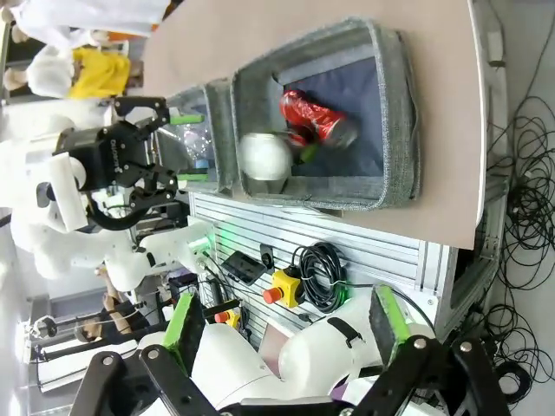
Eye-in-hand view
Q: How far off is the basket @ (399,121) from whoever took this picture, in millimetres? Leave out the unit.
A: 313
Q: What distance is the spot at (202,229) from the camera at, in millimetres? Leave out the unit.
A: 1172
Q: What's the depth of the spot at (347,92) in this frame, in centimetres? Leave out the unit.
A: 42
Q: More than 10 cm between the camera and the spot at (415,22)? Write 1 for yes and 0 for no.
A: 1
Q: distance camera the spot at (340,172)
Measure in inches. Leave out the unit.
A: 18
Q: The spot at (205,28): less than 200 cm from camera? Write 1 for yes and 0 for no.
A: 1
